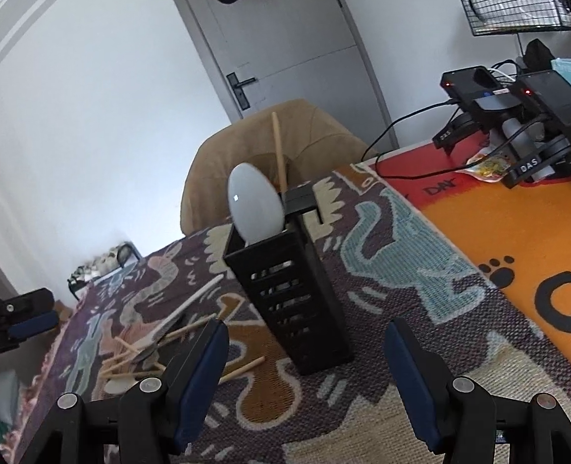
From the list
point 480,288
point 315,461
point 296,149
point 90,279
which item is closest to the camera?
point 315,461

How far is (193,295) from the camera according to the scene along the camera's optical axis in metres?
0.394

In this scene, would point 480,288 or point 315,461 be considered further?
point 480,288

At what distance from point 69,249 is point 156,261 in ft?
6.478

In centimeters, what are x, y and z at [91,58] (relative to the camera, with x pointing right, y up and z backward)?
(-122.0, 108.6, -138.2)

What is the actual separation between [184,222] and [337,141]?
1.554ft

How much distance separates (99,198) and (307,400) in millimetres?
2084

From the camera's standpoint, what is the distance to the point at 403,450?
0.135 metres

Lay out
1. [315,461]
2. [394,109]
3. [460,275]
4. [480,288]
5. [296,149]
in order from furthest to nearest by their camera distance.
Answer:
[394,109] > [296,149] > [460,275] > [480,288] > [315,461]

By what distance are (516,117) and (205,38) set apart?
165.5 centimetres

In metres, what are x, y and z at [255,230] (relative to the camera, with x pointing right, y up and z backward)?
(-0.016, 0.001, -0.166)

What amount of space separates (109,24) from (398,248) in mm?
2025

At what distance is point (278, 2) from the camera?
4.455 ft

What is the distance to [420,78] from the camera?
1.061 meters

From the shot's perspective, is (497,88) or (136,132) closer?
(497,88)

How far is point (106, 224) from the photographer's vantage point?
189.0 centimetres

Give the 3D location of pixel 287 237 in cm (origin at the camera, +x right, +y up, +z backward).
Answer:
(0.1, -0.3, -16.8)

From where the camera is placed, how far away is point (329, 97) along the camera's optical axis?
163.6cm

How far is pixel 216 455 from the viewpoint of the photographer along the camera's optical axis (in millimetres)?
180

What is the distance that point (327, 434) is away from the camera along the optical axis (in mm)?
167

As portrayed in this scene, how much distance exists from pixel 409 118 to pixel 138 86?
1529 mm

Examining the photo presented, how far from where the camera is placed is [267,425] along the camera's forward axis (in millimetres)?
192

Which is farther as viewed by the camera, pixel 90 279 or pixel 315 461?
pixel 90 279
